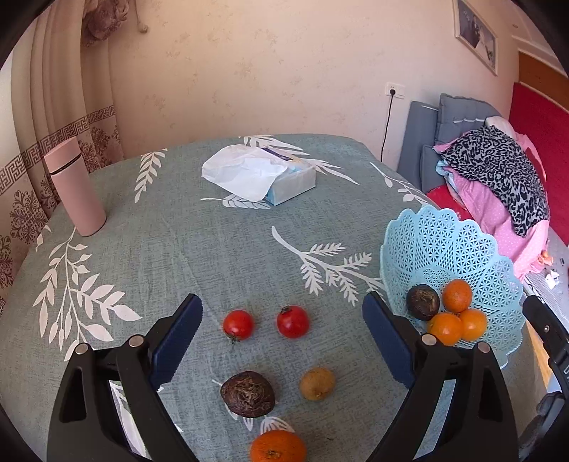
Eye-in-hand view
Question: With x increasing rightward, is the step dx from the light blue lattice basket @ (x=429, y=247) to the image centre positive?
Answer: no

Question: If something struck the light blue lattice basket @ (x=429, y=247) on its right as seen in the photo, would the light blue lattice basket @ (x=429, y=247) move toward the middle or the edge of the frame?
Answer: the middle

